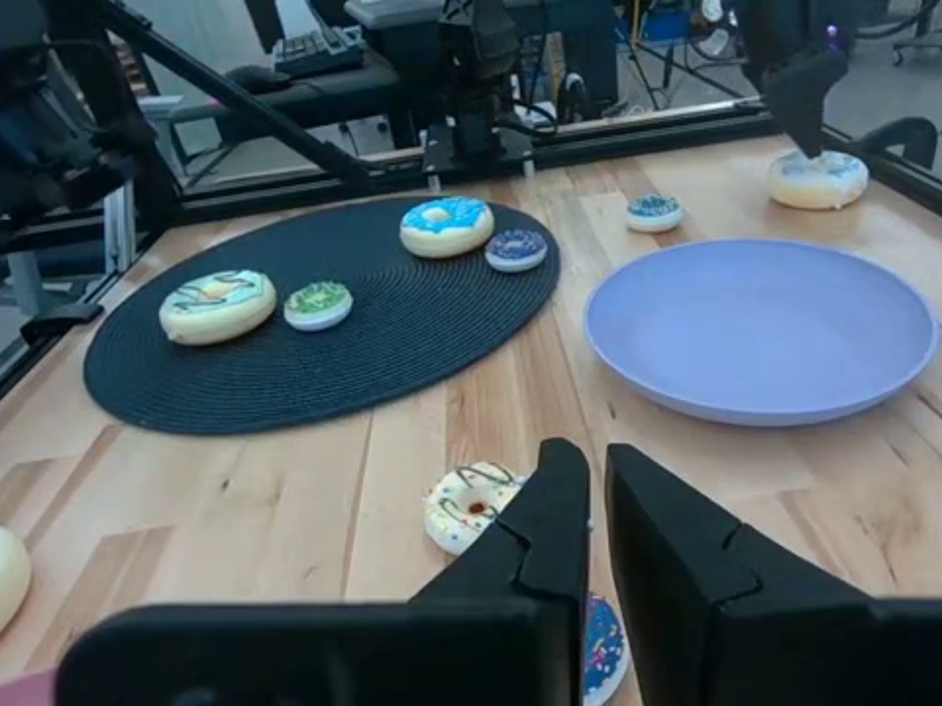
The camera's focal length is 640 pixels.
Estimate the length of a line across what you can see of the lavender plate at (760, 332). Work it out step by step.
Actual size ≈ 18.6 cm
Edges: (587, 332), (937, 332)
Apparent size = 937 − 587 = 350 px
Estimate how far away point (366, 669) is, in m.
0.037
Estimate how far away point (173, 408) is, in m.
0.402
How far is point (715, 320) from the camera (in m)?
0.409
